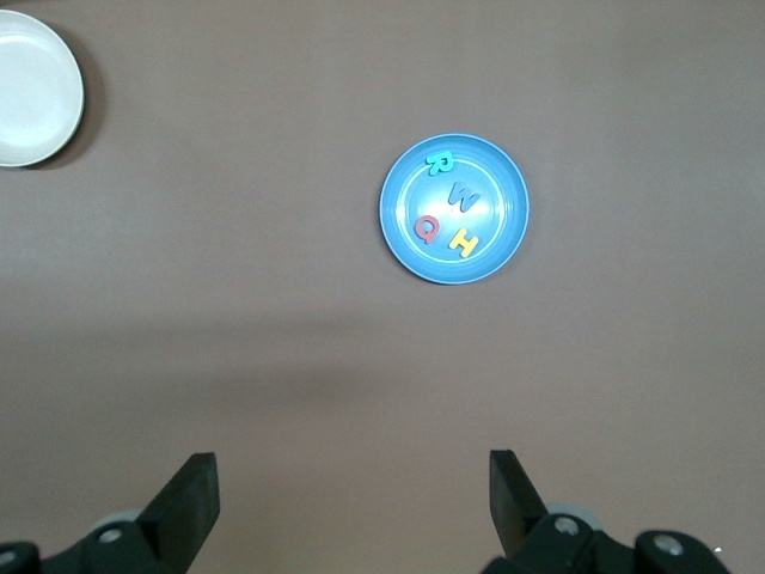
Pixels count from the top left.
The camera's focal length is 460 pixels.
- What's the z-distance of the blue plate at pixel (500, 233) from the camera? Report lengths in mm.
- 626 mm
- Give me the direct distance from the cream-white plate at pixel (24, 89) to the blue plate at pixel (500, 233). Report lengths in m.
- 0.67 m
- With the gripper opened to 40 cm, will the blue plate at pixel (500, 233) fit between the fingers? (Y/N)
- Y
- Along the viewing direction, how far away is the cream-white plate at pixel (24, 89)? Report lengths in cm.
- 62 cm
